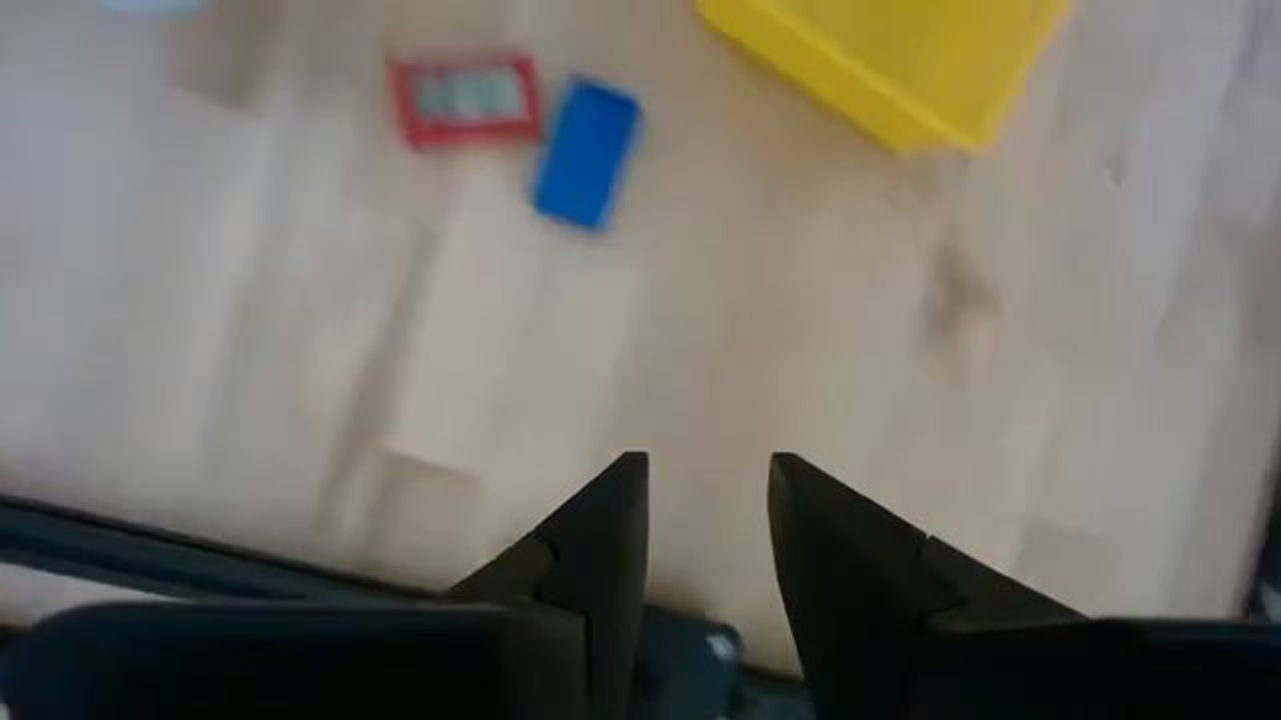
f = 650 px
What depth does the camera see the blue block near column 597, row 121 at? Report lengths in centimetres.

29.2 cm

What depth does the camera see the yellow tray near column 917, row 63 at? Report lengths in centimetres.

32.6 cm

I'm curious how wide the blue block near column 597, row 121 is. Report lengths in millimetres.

33 mm

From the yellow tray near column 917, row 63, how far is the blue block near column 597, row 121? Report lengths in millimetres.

169 mm

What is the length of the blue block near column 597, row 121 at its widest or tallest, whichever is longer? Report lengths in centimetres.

6.2 cm

